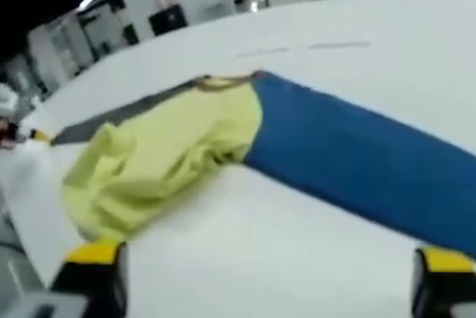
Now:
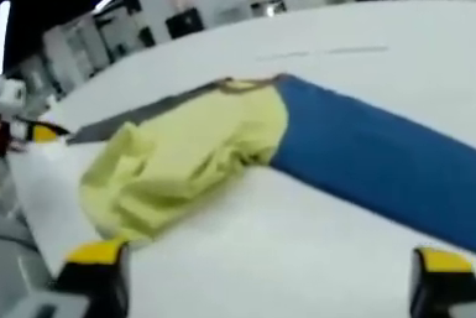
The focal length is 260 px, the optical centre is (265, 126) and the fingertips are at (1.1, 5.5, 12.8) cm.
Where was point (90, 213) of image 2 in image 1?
[72, 214]
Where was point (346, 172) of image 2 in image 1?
[319, 170]
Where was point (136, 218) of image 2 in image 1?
[115, 218]
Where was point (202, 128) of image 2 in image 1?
[178, 127]
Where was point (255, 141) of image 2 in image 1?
[228, 140]
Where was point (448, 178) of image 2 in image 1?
[425, 176]
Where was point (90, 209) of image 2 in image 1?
[72, 211]
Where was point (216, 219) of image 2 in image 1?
[190, 218]
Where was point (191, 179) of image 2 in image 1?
[165, 179]
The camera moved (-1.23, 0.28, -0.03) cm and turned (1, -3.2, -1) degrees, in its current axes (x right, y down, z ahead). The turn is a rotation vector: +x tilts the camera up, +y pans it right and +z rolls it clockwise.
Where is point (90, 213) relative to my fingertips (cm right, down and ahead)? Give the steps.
Same point in image 1: (72, 214)
Lens distortion: too large to triangulate
Depth by eye ≈ 25.3 cm
Right of the camera ≈ -21.3 cm
Down from the camera ≈ 10.6 cm
From the fingertips = (right, down, depth) - fingertips = (-21.3, 10.6, 25.3) - (1.1, 5.5, 12.8) = (-22.4, 5.1, 12.5) cm
Is that point where the fingertips would close? no
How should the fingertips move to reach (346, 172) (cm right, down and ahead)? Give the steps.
Same point in image 1: (319, 170)
Lens distortion: too large to triangulate
Depth by eye ≈ 22.3 cm
Right of the camera ≈ 7.3 cm
Down from the camera ≈ 4.1 cm
From the fingertips = (right, down, depth) - fingertips = (7.3, 4.1, 22.3) - (1.1, 5.5, 12.8) = (6.2, -1.4, 9.5) cm
Is that point where the fingertips would close? no
